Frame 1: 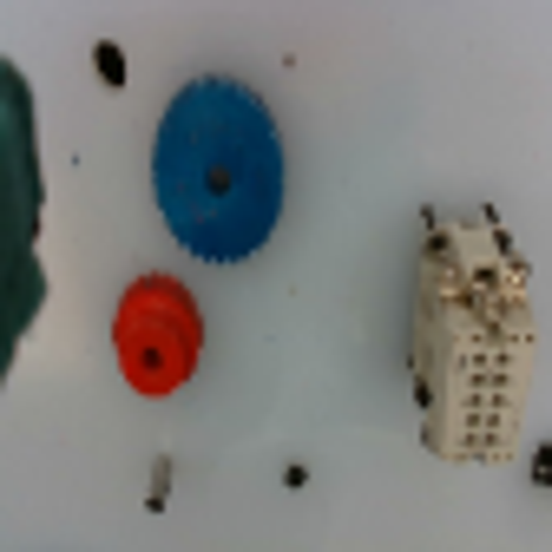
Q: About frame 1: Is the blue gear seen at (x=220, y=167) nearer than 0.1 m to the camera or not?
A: no
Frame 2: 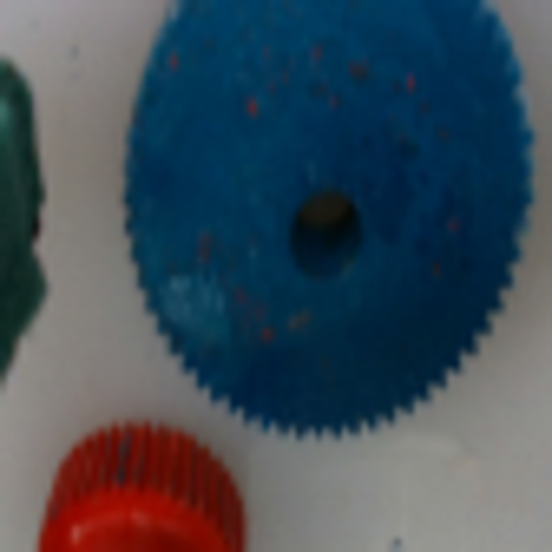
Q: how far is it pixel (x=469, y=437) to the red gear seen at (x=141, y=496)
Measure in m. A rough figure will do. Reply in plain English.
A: It's about 0.23 m.
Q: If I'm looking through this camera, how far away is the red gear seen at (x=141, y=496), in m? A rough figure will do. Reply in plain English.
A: The depth is 0.28 m.
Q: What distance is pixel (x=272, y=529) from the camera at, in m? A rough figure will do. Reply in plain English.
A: Roughly 0.37 m.
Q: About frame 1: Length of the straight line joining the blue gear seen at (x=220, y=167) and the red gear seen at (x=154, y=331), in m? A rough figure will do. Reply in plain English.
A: About 0.10 m.
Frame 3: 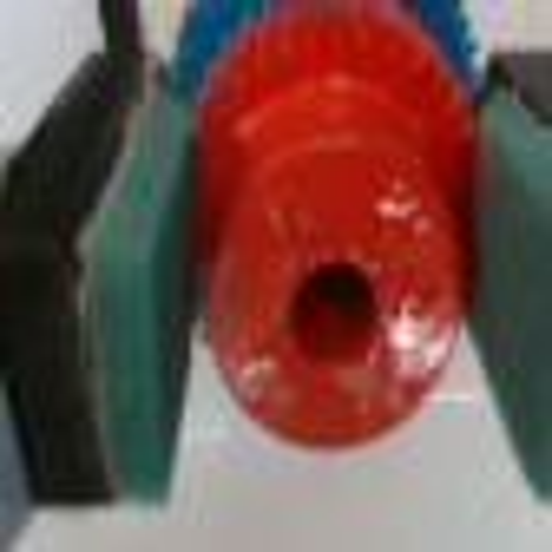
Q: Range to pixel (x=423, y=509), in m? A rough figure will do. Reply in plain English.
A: It's roughly 0.41 m from the lens.
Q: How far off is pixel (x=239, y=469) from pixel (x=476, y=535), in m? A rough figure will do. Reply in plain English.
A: roughly 0.24 m
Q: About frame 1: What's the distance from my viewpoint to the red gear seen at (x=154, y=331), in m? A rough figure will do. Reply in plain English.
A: Estimated at 0.28 m.
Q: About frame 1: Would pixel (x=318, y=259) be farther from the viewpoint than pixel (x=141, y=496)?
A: no
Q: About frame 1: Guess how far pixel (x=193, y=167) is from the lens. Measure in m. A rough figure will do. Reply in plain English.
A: Somewhere near 0.26 m.
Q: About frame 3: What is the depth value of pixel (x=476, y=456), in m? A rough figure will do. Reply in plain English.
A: It's 0.39 m away.
